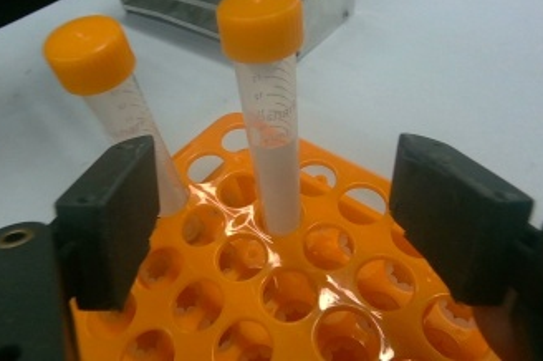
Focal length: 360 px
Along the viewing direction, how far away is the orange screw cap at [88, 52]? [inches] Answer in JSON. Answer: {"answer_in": 3.4}
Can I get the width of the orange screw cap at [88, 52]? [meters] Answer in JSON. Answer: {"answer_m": 0.019}
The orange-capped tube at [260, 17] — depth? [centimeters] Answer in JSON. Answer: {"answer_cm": 8.1}
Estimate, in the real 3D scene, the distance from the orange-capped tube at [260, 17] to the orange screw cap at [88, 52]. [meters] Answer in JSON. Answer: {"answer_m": 0.043}
